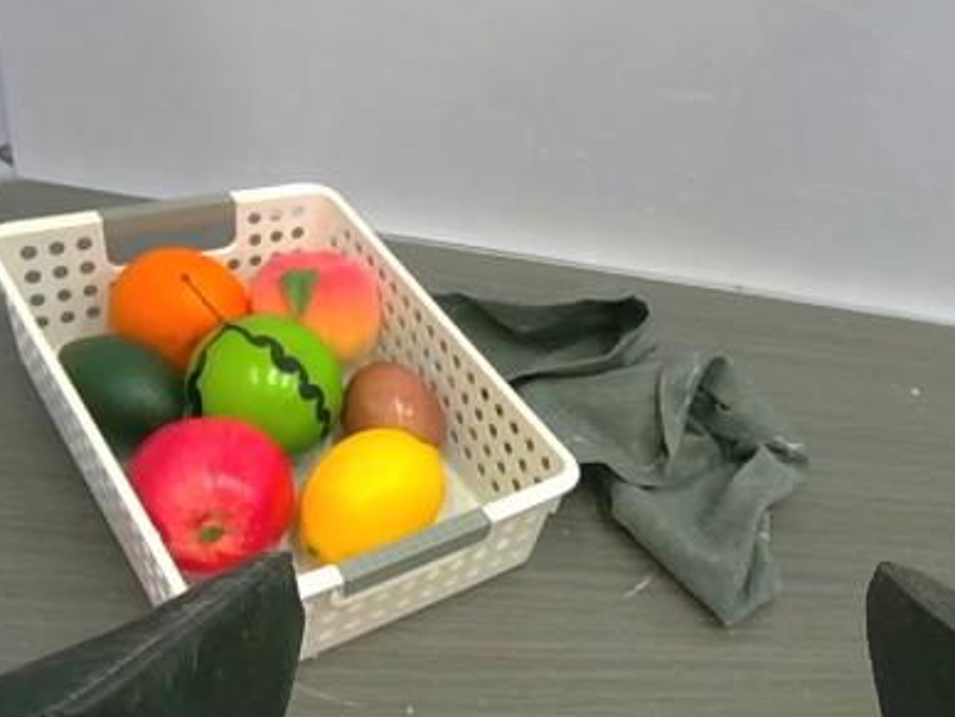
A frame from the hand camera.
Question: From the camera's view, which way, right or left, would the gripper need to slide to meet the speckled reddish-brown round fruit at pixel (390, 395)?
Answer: left

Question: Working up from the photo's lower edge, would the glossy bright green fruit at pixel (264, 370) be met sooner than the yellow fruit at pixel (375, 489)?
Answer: no

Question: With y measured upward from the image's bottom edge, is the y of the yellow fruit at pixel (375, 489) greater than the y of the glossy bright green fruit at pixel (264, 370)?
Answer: no

